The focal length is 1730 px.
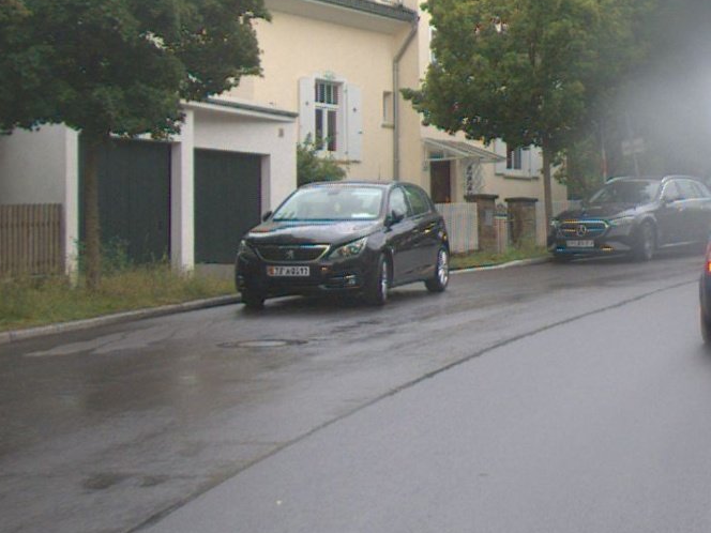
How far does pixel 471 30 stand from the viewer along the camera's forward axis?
33.2 metres

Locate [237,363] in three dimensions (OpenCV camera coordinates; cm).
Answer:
(-99, 78, 1510)

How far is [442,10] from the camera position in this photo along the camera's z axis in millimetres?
33513

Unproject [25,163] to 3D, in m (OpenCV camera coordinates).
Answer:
(-4.99, -1.52, 27.49)

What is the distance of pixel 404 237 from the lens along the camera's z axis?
21.6 m

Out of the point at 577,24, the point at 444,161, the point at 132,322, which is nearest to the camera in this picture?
the point at 132,322

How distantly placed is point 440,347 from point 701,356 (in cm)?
237

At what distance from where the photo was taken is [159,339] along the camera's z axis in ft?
57.0

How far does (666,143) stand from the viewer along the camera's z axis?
4079 centimetres

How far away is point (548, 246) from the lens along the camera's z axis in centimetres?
3390

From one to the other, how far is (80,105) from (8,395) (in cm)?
736

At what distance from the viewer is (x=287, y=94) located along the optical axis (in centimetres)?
3739

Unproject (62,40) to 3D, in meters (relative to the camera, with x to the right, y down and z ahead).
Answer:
(-3.22, -2.40, 19.78)

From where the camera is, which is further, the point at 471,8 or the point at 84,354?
the point at 471,8

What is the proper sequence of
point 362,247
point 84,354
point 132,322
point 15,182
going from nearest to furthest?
point 84,354 < point 132,322 < point 362,247 < point 15,182

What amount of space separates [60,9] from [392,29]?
21286 mm

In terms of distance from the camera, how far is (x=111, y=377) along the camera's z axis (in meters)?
14.2

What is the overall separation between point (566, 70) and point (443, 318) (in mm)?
14410

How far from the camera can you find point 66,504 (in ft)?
28.3

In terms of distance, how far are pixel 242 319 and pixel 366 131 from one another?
1965 centimetres

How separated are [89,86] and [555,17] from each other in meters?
14.3

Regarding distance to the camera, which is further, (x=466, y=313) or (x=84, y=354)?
(x=466, y=313)

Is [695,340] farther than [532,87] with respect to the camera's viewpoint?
No
